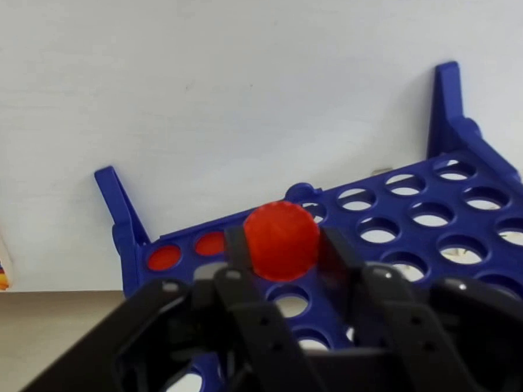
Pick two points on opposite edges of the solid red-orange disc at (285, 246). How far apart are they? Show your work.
True size ~ 3.0 cm
Edge pixels: (274, 202), (293, 279)
Size in the image = sqrt((293 - 274)**2 + (279 - 202)**2) = 79 px
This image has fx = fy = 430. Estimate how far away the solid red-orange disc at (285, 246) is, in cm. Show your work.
Depth = focal length * true size / size in the image = 430 * 3.0 / 79 = 16.3 cm
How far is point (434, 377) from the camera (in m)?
0.08
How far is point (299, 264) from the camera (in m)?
0.17
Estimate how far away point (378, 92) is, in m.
0.32
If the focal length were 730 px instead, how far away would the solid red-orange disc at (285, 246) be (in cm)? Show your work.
Depth = focal length * true size / size in the image = 730 * 3.0 / 79 = 27.7 cm
